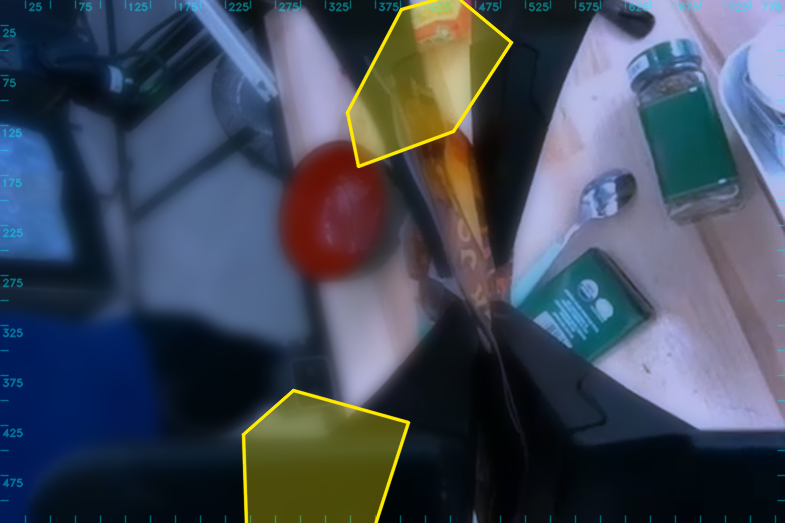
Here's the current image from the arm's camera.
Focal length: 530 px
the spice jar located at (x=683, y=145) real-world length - 11.1 centimetres
